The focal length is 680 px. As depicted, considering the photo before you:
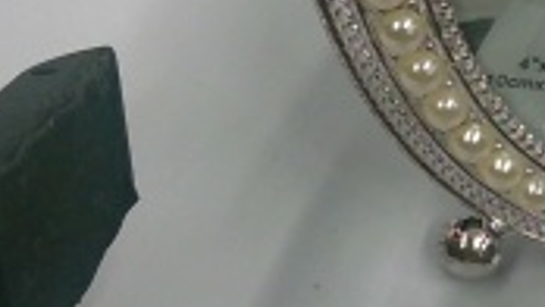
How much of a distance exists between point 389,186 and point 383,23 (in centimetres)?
6.0

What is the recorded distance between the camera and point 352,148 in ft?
0.493

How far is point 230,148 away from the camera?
0.153 m

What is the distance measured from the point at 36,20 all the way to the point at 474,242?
0.396 ft

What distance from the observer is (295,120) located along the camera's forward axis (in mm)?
155

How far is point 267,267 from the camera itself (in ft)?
0.452

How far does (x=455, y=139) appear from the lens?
0.098 meters

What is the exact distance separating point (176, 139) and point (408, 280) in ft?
0.195

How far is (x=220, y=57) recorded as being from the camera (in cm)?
16.6

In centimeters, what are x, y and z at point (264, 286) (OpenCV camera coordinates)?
(-0.1, 2.6, 13.6)

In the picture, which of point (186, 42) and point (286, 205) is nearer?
point (286, 205)

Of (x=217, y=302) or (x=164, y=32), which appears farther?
(x=164, y=32)

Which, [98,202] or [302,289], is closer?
[98,202]

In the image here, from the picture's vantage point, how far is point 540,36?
0.097 metres

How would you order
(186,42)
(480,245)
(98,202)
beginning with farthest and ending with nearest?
(186,42), (480,245), (98,202)

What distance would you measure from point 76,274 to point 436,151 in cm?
5.2

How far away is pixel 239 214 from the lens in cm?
14.4

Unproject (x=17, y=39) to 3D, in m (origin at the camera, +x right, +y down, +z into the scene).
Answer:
(-0.062, -0.028, 0.174)

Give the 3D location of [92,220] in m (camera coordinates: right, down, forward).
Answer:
(-0.022, 0.008, 0.086)

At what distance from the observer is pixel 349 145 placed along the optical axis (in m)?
0.151

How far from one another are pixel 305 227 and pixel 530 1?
67mm

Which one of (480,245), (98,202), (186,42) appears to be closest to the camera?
(98,202)
